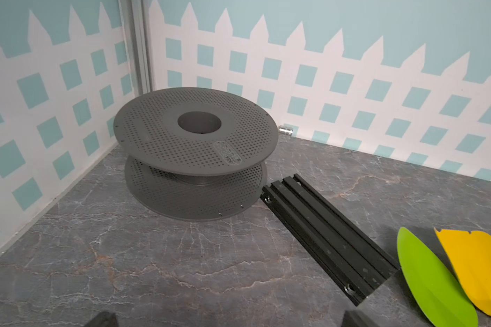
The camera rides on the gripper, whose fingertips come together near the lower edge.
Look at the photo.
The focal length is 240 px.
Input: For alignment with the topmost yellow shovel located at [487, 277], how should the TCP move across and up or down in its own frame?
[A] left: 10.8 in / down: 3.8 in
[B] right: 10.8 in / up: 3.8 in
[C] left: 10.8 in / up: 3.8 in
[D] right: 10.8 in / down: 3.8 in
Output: [D] right: 10.8 in / down: 3.8 in
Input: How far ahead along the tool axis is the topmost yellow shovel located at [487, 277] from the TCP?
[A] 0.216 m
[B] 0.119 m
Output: [B] 0.119 m
